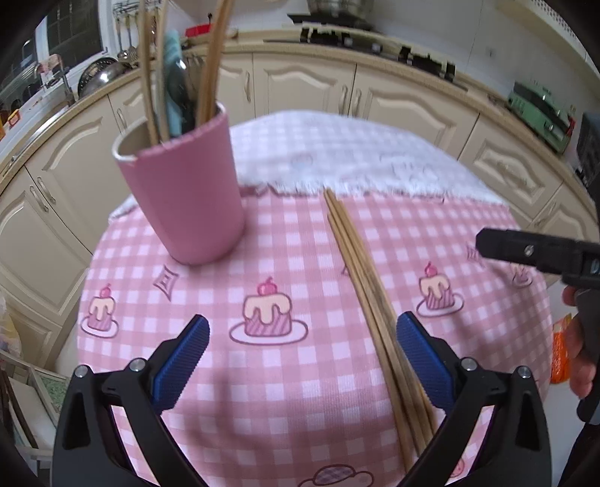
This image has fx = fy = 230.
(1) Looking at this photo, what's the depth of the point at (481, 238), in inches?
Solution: The depth is 4 in.
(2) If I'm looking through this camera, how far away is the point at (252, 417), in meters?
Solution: 0.12 m.
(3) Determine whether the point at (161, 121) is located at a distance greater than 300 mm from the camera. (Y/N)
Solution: N
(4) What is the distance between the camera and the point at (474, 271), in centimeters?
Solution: Maybe 19 cm.
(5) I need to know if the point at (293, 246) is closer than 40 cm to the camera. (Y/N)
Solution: Y
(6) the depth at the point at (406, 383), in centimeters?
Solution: Approximately 13 cm.
